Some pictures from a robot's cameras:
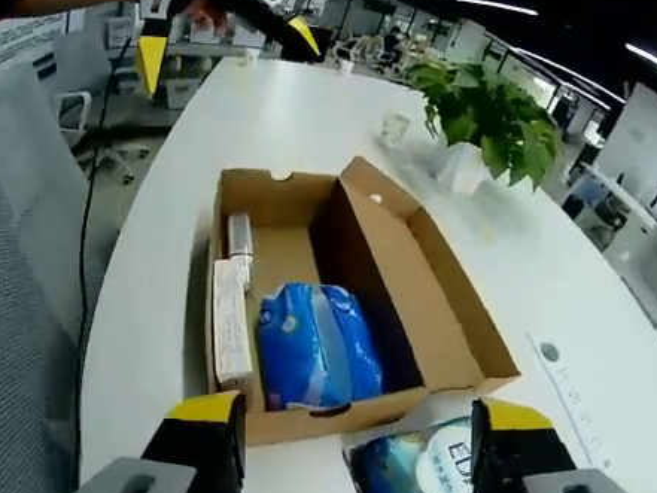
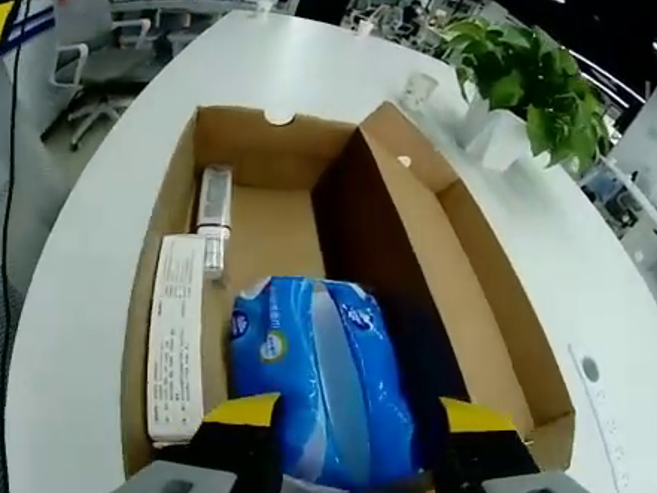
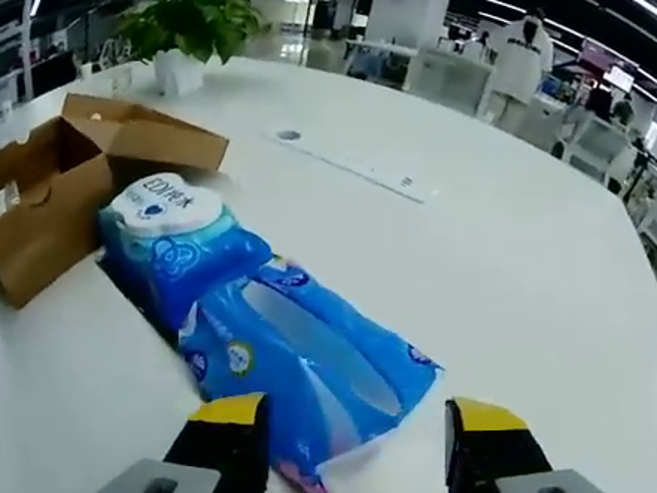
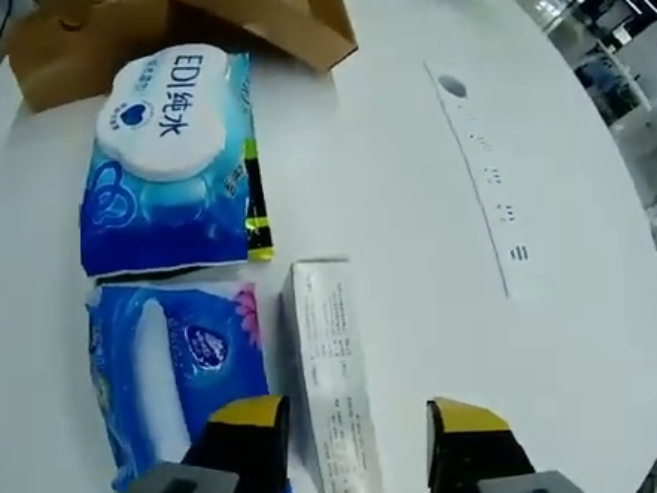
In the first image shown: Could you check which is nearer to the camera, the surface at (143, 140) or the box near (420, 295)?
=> box near (420, 295)
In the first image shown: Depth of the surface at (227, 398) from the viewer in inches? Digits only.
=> 3.8
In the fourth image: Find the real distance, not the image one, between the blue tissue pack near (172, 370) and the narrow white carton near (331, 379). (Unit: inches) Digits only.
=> 2.7
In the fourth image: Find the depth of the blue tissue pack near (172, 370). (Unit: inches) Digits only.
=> 4.4
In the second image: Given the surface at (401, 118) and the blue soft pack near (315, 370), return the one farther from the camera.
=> surface at (401, 118)
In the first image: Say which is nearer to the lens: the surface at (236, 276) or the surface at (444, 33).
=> surface at (236, 276)
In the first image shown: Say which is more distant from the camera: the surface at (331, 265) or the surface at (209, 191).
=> surface at (209, 191)
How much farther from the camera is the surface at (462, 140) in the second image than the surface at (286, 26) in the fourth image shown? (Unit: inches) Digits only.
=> 15.5
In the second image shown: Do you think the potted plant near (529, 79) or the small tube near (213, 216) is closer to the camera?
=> small tube
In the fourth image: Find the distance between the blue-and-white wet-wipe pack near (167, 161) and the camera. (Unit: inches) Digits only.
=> 5.0
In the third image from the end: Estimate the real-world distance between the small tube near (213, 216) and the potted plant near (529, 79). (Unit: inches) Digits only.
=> 20.2
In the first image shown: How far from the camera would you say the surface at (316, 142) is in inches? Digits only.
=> 27.4
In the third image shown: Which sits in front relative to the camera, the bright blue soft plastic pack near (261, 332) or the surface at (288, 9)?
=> bright blue soft plastic pack near (261, 332)
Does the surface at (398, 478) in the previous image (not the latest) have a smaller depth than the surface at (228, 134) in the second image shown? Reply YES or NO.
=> YES
